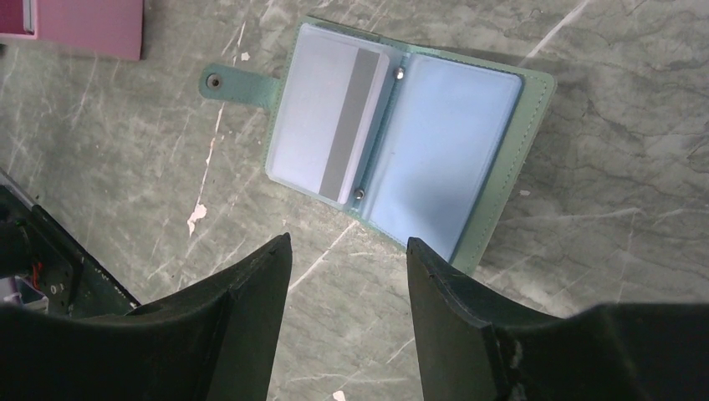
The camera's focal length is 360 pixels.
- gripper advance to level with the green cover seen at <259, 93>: 12.5 cm.
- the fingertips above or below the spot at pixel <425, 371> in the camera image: Above.
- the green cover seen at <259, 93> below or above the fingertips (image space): Above.
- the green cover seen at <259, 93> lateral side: Left.
